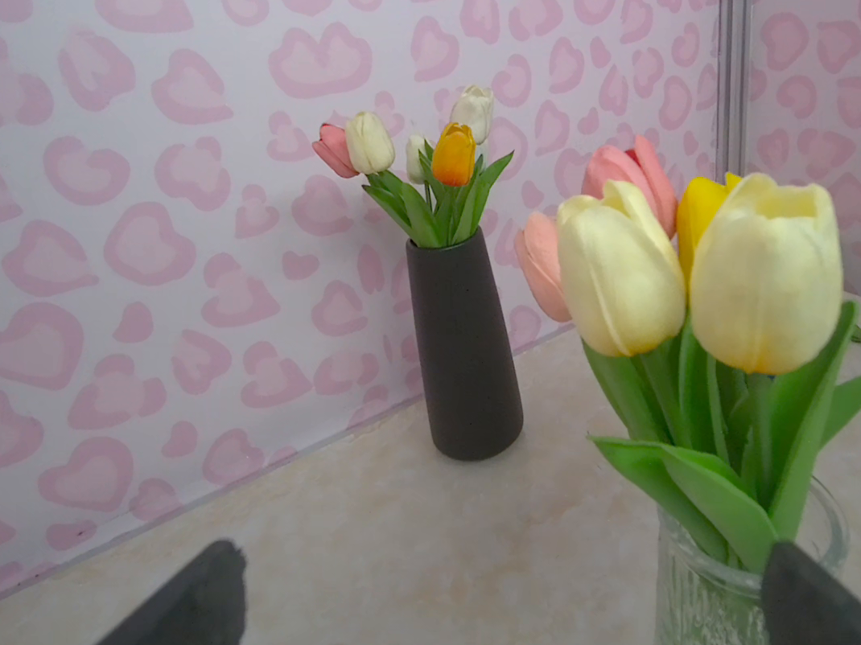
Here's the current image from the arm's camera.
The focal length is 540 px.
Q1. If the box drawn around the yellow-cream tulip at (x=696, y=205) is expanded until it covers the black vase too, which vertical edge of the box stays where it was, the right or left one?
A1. Right

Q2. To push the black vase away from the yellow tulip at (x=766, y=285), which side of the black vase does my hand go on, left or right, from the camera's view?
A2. Right

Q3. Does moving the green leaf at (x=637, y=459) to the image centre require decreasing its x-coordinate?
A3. Yes

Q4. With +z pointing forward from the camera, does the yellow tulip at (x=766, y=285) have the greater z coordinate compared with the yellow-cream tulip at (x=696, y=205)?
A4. No

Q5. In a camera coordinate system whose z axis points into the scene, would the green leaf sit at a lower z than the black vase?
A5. Yes

